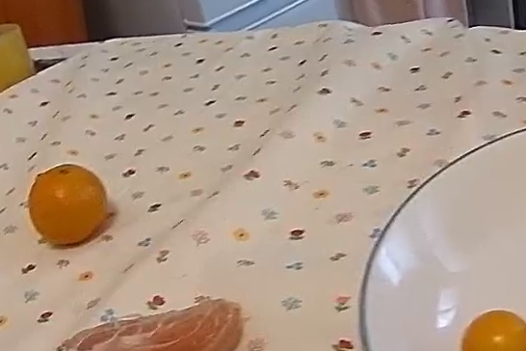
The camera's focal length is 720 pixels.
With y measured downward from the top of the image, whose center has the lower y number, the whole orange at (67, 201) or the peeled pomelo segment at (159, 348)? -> the whole orange
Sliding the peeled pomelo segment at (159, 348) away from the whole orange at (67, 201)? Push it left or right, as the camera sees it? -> right
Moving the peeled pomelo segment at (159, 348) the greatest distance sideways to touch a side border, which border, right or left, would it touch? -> right
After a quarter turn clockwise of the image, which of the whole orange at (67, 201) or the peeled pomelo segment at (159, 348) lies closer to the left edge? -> the peeled pomelo segment
